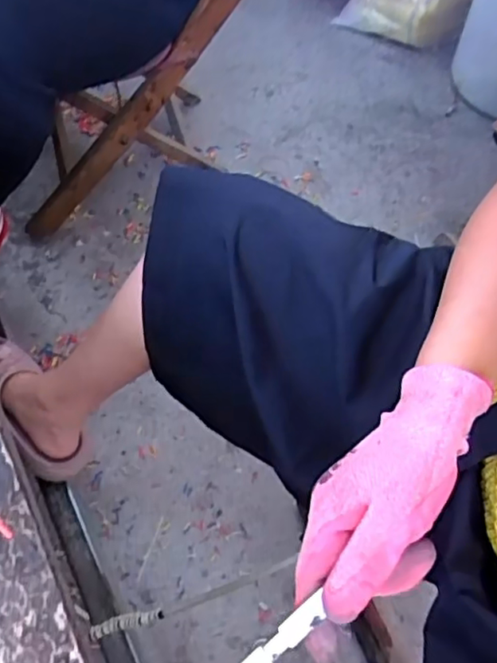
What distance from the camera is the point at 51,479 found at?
76.5 centimetres

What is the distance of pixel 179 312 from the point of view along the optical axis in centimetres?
59.6

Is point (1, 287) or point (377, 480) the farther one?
point (1, 287)

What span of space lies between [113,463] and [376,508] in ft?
2.31

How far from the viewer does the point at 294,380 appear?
522 millimetres

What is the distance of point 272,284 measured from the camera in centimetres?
51.0

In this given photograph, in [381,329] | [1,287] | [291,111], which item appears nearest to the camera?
[381,329]

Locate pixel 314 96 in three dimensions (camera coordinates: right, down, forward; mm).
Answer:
(155, -558, 1359)

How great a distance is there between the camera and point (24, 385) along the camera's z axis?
2.380ft

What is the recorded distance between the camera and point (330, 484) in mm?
331

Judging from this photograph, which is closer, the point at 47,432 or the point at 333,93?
the point at 47,432

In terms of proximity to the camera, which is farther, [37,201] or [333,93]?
[333,93]

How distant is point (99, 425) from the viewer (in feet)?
3.17

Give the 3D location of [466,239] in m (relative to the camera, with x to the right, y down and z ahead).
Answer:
(0.153, -0.065, 0.417)

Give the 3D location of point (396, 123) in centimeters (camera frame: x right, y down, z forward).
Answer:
(33.5, -47.3, 131.4)

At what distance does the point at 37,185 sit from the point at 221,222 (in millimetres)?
784

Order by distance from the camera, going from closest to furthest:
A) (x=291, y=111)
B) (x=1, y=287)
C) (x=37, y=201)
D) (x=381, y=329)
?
(x=381, y=329) < (x=1, y=287) < (x=37, y=201) < (x=291, y=111)

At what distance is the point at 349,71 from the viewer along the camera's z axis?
1.39 meters

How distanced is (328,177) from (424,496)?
1016mm

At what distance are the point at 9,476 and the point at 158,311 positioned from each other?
0.815ft

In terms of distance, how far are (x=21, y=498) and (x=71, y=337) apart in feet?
2.17

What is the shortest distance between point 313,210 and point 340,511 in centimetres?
29.1

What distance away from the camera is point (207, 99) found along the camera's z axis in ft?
4.41
